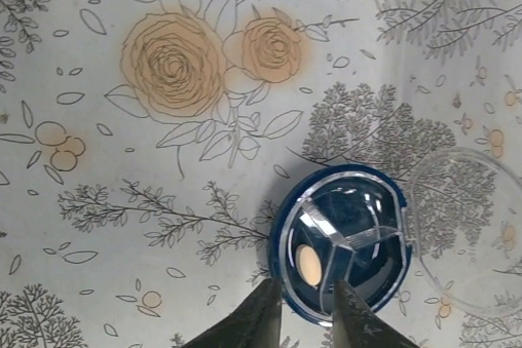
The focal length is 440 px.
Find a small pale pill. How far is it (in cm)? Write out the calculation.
Position in the image: (307, 257)
Edge pixels: (308, 245), (308, 283)
Size in pixels = 283 − 245 = 38 px
Real size ≈ 1.7 cm
Depth = focal length × real size / size in pixels = 440 × 1.7 / 38 = 19.7 cm
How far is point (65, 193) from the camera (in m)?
0.16
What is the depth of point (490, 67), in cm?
24.1
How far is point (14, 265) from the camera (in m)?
0.16
